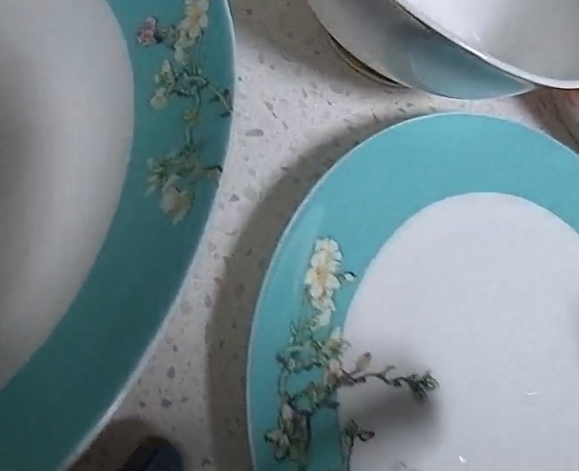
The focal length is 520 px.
depth to the small teal-rimmed flowered plate located at (468, 382) ... 14 cm
depth to pixel (576, 304) ... 16 cm
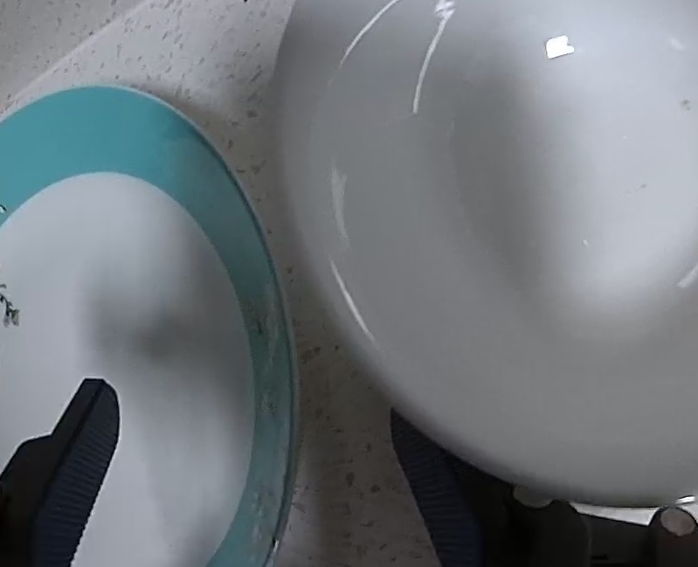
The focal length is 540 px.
depth to pixel (567, 278) ... 12 cm
depth to pixel (317, 431) ... 15 cm
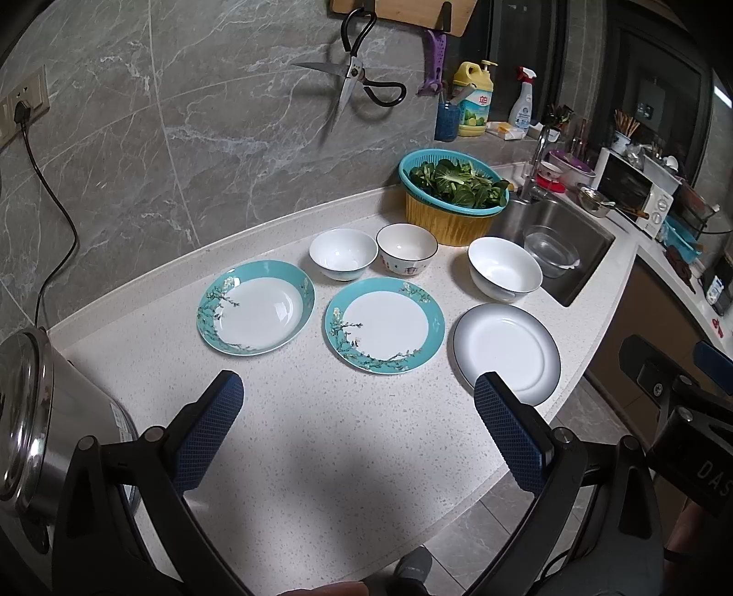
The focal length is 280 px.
depth to pixel (511, 240) ... 100 cm
depth to the vegetable basket located at (453, 193) ... 53 cm
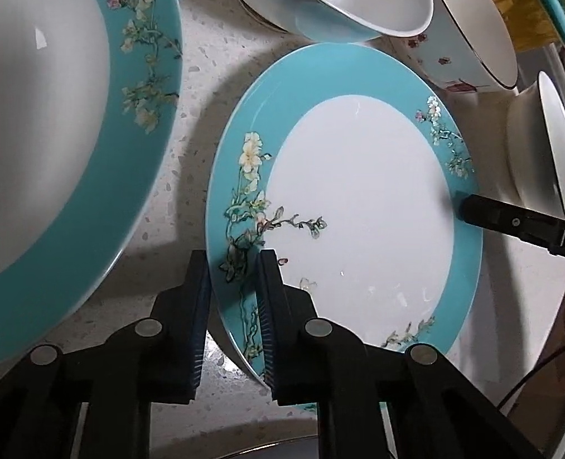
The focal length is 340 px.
depth to the small plate located at (356, 208) ... 17 cm
depth to pixel (63, 9) ... 9 cm
